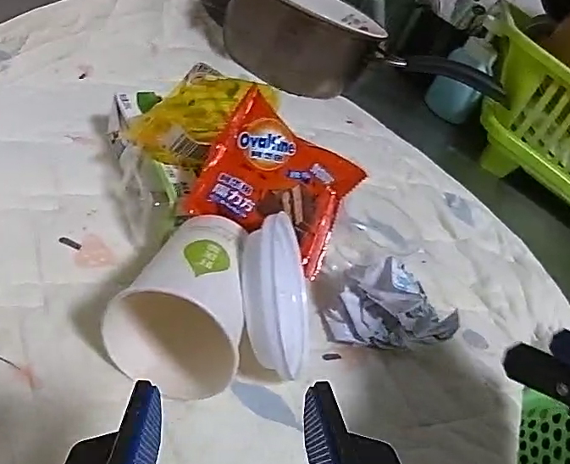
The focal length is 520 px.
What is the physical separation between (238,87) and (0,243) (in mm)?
176

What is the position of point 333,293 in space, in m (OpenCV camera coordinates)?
(0.034, 0.042, 0.363)

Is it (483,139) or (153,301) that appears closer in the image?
(153,301)

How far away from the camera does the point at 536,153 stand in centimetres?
59.4

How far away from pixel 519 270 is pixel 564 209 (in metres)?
0.263

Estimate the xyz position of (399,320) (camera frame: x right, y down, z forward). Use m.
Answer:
(0.074, 0.056, 0.328)

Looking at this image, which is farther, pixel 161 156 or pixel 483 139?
pixel 483 139

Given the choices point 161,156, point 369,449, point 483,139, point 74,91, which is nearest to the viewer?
point 369,449

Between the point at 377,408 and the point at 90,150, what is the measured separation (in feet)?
0.898

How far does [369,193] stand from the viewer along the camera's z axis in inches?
18.33

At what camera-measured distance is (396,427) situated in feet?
0.990

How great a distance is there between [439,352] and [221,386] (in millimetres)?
180

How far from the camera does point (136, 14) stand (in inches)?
20.48

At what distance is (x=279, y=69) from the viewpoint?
53.8cm

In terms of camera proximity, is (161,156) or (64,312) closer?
(64,312)

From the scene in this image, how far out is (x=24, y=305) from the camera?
26.2 cm

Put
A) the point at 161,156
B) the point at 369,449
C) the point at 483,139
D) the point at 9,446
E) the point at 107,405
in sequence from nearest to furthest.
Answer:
the point at 369,449
the point at 9,446
the point at 107,405
the point at 161,156
the point at 483,139

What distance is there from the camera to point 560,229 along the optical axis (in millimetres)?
620

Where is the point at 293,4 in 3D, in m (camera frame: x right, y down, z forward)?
(0.012, -0.223, 0.480)

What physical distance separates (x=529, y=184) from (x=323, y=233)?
1.504 feet

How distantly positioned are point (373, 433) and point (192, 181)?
0.187 metres

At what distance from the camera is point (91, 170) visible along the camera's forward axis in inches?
14.09

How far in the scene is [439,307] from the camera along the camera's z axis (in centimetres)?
39.7
